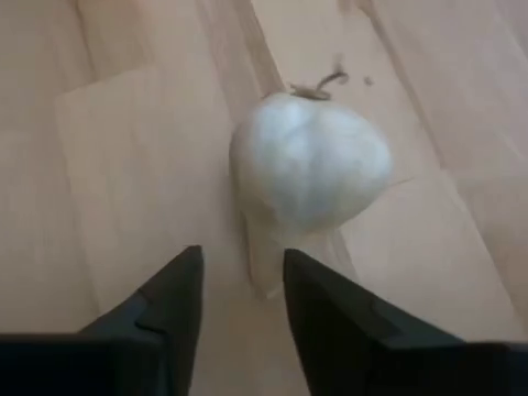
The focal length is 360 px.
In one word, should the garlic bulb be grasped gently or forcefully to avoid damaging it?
Gently
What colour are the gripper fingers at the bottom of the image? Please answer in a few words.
Black
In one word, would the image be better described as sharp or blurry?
Blurry
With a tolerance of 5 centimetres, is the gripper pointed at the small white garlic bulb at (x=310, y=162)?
Yes
